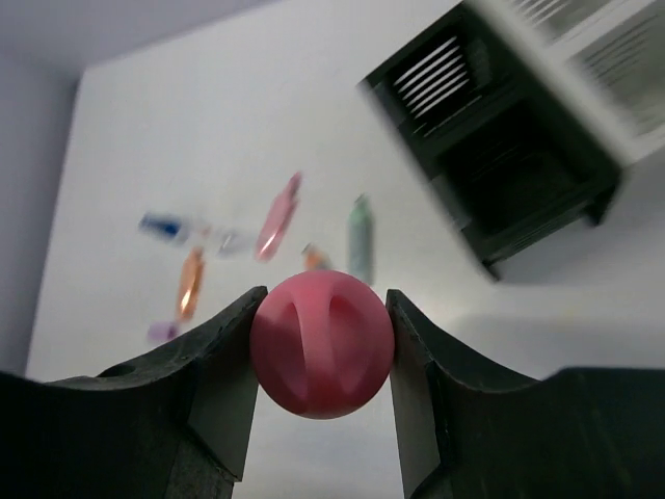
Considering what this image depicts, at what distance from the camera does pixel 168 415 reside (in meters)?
0.07

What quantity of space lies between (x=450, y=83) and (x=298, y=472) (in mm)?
426

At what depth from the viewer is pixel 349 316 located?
0.390 ft

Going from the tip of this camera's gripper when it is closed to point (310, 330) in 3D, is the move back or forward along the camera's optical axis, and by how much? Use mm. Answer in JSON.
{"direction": "back", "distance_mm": 36}

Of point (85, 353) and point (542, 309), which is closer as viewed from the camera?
point (542, 309)

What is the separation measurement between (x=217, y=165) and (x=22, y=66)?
0.48 metres

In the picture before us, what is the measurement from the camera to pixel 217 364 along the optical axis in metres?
0.09

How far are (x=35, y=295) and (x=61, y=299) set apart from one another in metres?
0.10

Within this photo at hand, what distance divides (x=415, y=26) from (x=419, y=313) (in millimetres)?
468

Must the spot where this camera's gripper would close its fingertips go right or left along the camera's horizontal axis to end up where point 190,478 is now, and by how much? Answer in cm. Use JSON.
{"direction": "left", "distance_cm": 2.3}

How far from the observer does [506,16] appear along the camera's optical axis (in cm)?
30.0

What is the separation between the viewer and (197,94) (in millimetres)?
632

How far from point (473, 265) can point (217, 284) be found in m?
0.33

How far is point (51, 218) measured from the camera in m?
0.77

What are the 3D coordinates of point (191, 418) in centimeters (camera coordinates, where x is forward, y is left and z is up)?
(7.5, 2.8, -3.2)

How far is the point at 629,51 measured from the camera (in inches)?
11.20

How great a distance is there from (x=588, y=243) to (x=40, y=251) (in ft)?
2.87

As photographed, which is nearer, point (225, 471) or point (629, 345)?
point (225, 471)

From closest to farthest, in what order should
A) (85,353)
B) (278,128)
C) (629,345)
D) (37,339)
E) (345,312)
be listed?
(345,312)
(629,345)
(278,128)
(85,353)
(37,339)

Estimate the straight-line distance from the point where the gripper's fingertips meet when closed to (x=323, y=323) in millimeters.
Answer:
36

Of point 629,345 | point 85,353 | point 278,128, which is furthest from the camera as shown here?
point 85,353

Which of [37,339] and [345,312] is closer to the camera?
[345,312]

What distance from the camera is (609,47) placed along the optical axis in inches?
10.75

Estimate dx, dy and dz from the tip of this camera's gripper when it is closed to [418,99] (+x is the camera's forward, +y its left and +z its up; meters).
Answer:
(0.211, -0.074, 0.149)

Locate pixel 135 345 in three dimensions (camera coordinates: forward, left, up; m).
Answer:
(0.591, 0.301, -0.144)

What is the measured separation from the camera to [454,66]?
1.145ft

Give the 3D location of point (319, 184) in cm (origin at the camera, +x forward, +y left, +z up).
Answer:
(50.1, 2.7, 7.6)
